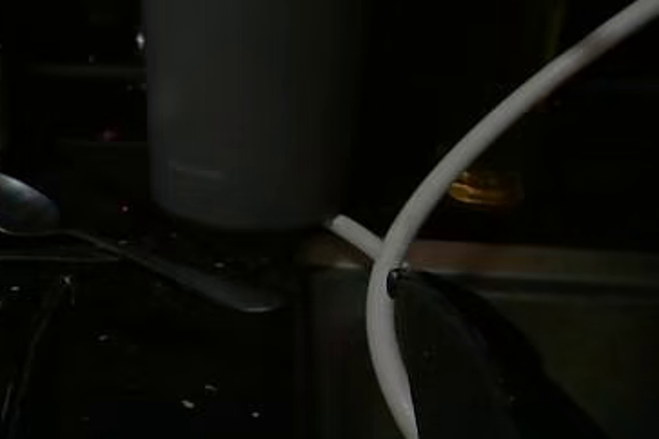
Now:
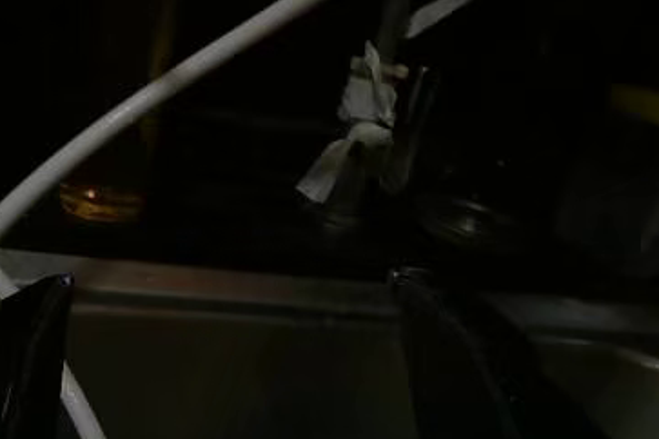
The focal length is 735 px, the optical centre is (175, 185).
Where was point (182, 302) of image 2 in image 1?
[588, 287]
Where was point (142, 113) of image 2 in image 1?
[558, 88]
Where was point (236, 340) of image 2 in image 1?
[655, 329]
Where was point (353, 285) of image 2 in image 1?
out of view
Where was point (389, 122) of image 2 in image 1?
out of view
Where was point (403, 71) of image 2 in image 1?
out of view
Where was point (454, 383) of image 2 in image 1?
on the gripper
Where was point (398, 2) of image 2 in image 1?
out of view
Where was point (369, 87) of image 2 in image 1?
out of view
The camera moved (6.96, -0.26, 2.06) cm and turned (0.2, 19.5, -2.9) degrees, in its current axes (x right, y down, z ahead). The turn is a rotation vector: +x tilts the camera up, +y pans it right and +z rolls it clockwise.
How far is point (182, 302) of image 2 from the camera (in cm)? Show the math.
Same point in image 1: (588, 287)
Lens distortion: small
With the camera's turn undone = (588, 287) rotated by (-0.2, -19.5, 2.9) degrees = (298, 290)
Disparity in x = 298 − 182 = 116 px
Pixels from centre = 298 − 175 = 123 px
Depth = (focal length × move right − pixels from centre × move ahead) / disparity = (735 × 6.96 − 123 × 2.06) / 116 = (5115.6 − 253.38) / 116 = 4862.22 / 116 = 41.9 cm
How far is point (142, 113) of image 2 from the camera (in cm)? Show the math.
Same point in image 1: (558, 88)
Lens distortion: small
With the camera's turn undone = (558, 88) rotated by (-0.2, -19.5, 2.9) degrees = (282, 112)
Disparity in x = 282 − 142 = 140 px
Pixels from centre = 282 − 175 = 107 px
Depth = (focal length × move right − pixels from centre × move ahead) / disparity = (735 × 6.96 − 107 × 2.06) / 140 = (5115.6 − 220.42) / 140 = 4895.18 / 140 = 35.0 cm
